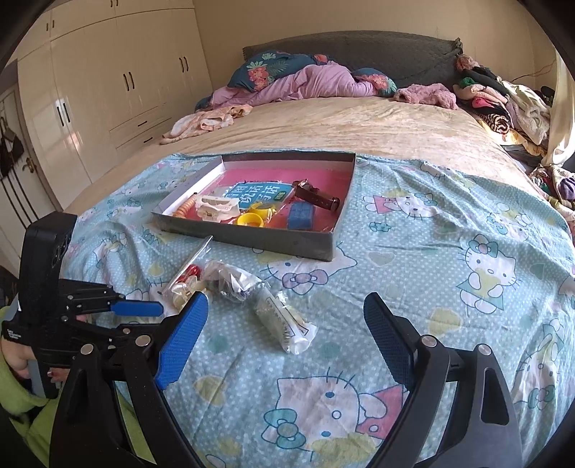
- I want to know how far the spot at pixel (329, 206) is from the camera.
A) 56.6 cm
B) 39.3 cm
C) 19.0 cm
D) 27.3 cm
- D
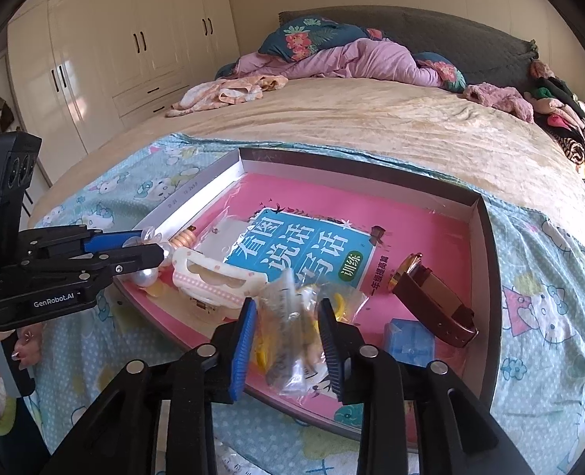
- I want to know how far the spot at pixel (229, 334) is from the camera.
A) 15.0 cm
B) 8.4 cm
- B
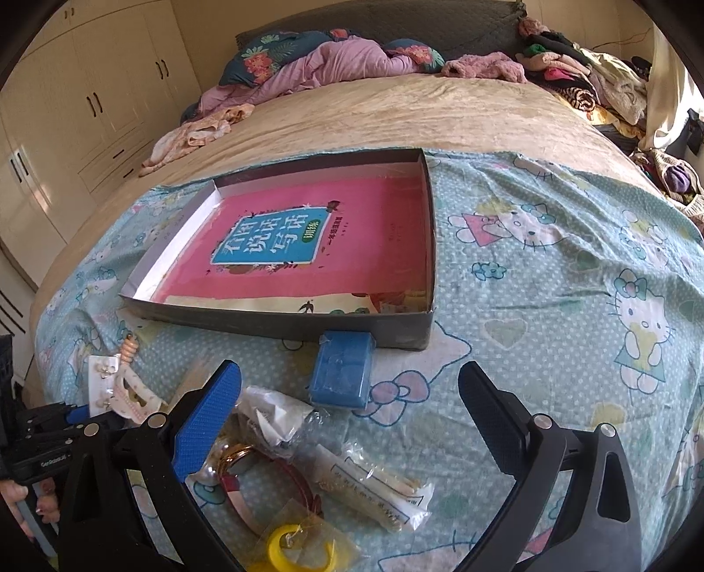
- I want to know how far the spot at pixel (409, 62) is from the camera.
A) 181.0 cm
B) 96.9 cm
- B
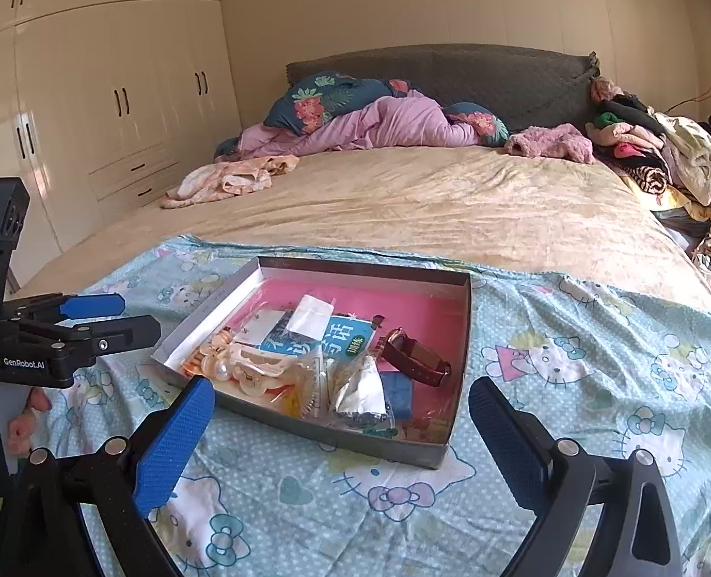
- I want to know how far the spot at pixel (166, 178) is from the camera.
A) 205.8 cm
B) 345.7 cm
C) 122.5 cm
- A
